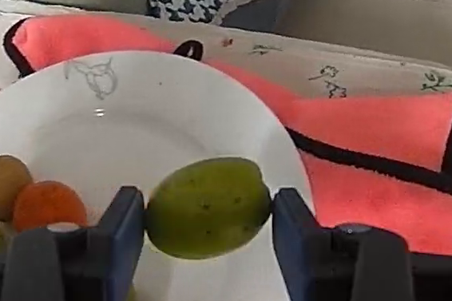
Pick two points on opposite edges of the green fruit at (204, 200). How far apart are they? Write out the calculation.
True span ≈ 2.3 cm
Opposite edges: (192, 164), (222, 254)
Span in pixels = √((222 - 192)² + (254 - 164)²) = 95 px
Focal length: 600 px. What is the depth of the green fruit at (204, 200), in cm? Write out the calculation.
Depth = focal length × true span / span in pixels = 600 × 2.3 / 95 = 14.5 cm
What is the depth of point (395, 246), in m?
0.088
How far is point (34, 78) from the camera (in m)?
0.299
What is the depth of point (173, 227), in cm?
13.9
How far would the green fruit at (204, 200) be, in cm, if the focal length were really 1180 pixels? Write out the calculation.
Depth = focal length × true span / span in pixels = 1180 × 2.3 / 95 = 28.6 cm
